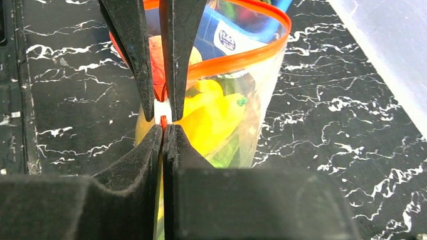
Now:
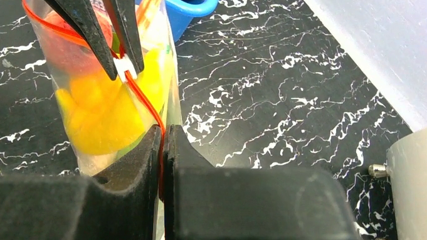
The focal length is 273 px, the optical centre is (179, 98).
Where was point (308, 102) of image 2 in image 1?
[353, 150]
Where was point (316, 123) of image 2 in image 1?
[359, 175]
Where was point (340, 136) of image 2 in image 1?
[385, 194]
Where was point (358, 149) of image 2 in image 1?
[406, 213]
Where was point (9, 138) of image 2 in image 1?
[53, 132]
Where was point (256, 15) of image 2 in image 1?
[306, 53]
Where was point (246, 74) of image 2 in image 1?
[289, 110]
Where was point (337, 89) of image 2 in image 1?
[387, 142]
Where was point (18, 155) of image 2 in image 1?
[58, 150]
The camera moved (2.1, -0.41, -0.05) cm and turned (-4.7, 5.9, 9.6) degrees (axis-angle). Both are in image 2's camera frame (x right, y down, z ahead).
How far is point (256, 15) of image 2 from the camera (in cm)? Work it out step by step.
Same point in image 1: (306, 53)
Lens distortion: small
With the camera's turn undone = (306, 53) rotated by (4.7, -5.9, -9.6) degrees = (265, 14)
Parallax in x = 265 − 256 = 9 px, too small to triangulate
Depth by eye ≈ 58.4 cm
